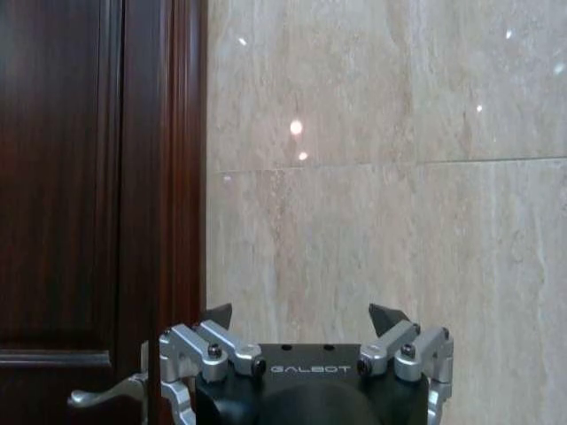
From the look of it, the spot at pixel x=538, y=85 is 31.9 cm from the camera.
Depth-wise, the spot at pixel x=477, y=68 exceeds the spot at pixel x=277, y=360 by 19.5 cm.
The depth of the spot at pixel x=362, y=378 is 12.4 cm.
The spot at pixel x=391, y=67 sits 33.8 cm from the camera.
Measured from the camera, the spot at pixel x=361, y=173 is 33.4 cm away.
The estimated distance from the spot at pixel x=361, y=173 to the spot at pixel x=277, y=360 is 23.8 cm.
The spot at pixel x=530, y=188 is at a depth of 31.3 cm.
